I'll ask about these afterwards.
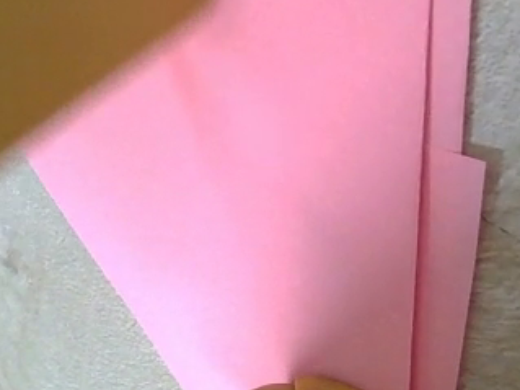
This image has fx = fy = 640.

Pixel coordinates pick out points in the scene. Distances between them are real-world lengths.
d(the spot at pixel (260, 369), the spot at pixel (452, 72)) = 5.7cm
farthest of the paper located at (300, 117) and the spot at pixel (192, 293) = the spot at pixel (192, 293)
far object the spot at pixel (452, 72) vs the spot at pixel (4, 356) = the spot at pixel (4, 356)
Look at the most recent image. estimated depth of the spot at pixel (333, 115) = 7.6cm
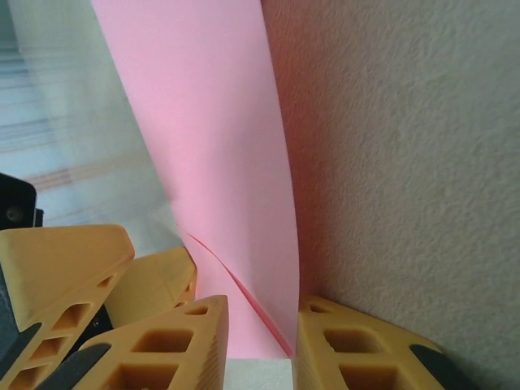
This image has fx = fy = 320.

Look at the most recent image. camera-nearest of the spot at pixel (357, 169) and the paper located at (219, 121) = the spot at pixel (357, 169)
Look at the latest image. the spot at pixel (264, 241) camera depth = 9.6cm
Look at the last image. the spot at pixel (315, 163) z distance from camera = 7.4cm
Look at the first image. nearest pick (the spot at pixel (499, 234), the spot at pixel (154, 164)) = the spot at pixel (499, 234)
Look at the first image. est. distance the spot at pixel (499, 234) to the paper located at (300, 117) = 2.8cm
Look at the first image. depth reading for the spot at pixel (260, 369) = 10.0cm
